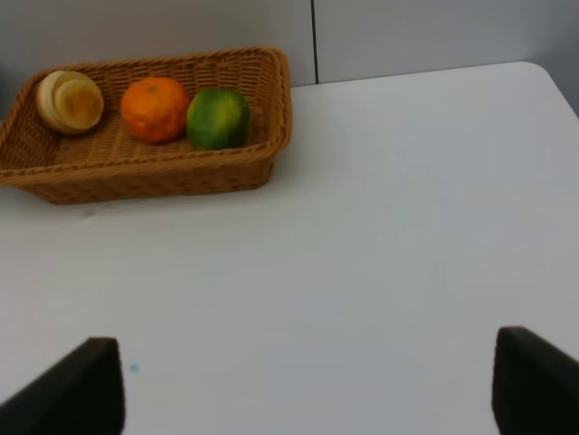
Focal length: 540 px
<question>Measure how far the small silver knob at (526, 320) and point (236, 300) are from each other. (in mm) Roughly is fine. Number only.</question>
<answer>Not in view.</answer>
<question>How far does the camera sit from point (292, 19)? (in mm) Roughly is fine. Number only.</question>
<answer>612</answer>
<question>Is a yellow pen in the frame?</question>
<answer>No.</answer>
<question>Between point (366, 158) and point (35, 388), what's the distance? (in mm) Roughly is fine. Number only.</question>
<answer>511</answer>
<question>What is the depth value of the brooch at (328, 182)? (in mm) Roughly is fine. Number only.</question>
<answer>Brooch not visible.</answer>
